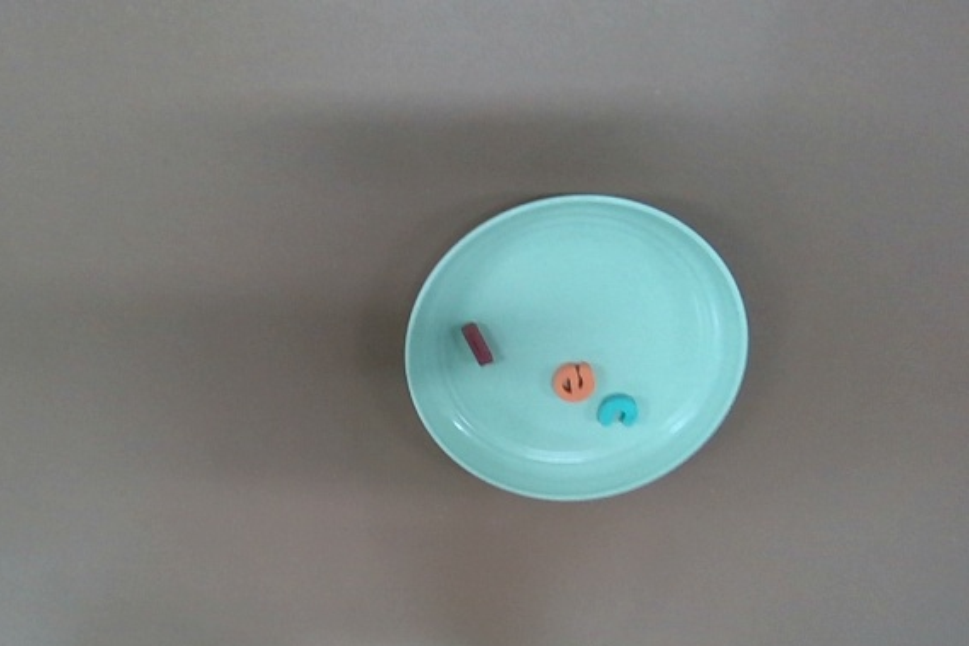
**How wide does the green plate at (603, 282) measure?**
193 millimetres

**The green plate at (603, 282) is how far from the camera?**
379 millimetres

